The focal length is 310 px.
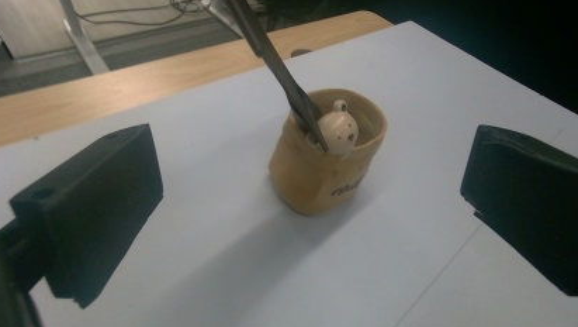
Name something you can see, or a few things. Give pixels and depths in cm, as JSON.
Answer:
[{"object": "cup", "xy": [324, 164], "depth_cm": 21.1}]

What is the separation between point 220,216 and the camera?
0.246m

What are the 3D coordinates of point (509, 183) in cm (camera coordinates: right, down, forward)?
(5.3, 0.5, 7.2)

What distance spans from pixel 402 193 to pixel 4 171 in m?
0.338

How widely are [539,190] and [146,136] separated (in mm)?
94

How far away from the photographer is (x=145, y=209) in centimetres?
7.9

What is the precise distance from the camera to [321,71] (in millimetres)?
409

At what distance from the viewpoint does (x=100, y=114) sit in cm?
32.2

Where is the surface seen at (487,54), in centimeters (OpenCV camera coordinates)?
(41.0, -22.5, 62.2)

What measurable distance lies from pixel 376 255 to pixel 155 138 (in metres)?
0.223

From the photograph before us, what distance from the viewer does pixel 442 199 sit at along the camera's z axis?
0.295m

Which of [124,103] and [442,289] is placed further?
[124,103]

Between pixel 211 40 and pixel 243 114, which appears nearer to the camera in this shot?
pixel 243 114

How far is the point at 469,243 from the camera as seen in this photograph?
0.876ft

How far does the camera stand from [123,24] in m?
1.501

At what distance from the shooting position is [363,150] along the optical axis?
21.3cm

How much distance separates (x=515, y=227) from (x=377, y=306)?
0.172 metres

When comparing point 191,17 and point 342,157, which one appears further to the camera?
point 191,17
